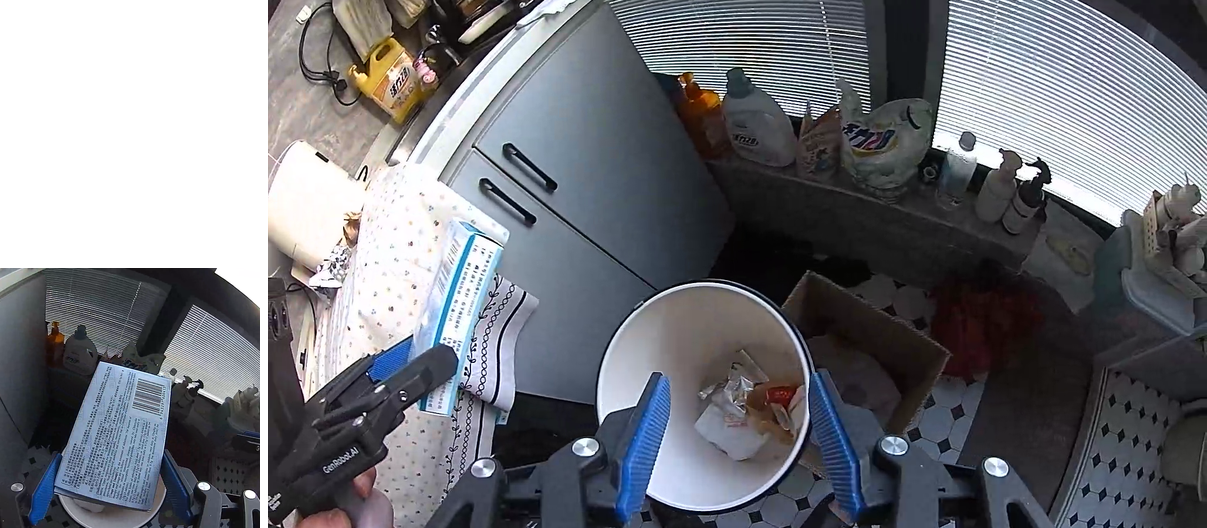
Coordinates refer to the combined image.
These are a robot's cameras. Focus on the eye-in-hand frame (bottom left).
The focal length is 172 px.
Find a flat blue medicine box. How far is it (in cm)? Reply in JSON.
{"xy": [118, 437], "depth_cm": 10.8}
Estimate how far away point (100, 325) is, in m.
0.701
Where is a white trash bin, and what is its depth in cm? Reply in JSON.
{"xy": [109, 521], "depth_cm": 35.4}
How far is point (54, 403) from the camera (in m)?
1.059
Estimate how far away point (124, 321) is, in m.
0.665
